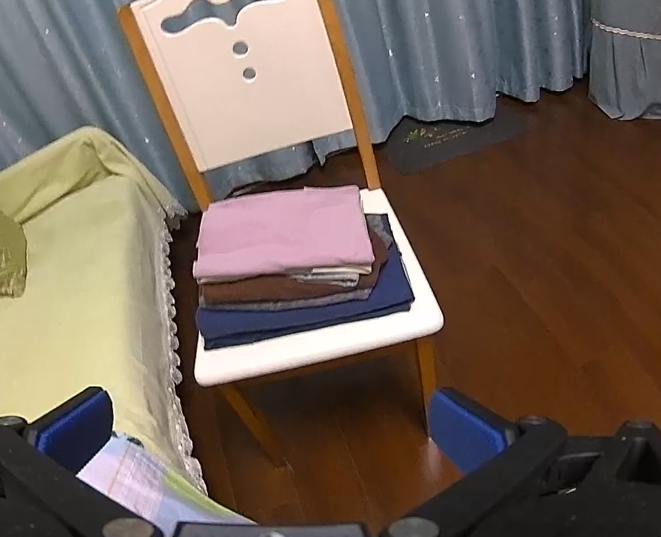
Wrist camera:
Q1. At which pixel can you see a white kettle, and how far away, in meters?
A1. not visible

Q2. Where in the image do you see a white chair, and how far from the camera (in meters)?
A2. (251, 63), 0.767 meters

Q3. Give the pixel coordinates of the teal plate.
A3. not in the image

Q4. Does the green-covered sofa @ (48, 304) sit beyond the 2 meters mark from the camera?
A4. no

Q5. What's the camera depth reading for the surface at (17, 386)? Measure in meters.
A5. 0.763

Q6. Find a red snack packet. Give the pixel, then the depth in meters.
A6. red snack packet not visible

